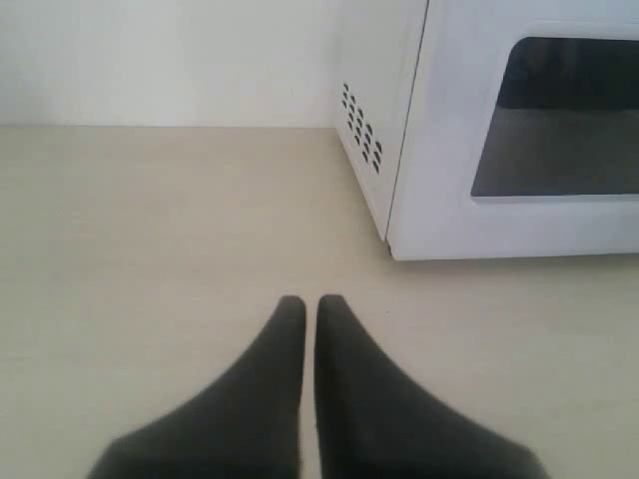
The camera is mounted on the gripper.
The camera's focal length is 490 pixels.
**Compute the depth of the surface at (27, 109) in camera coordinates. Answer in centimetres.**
58.5 cm

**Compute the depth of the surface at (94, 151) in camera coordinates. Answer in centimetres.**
57.0 cm

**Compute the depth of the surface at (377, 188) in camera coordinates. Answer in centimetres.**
41.9 cm

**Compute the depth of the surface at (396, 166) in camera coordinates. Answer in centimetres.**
37.3 cm

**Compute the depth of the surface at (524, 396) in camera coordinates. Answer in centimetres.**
30.2 cm

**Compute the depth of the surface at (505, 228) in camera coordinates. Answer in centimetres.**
38.8 cm

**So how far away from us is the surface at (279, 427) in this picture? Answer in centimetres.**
6.2 cm

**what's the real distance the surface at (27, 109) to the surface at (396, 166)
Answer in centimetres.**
46.2 cm

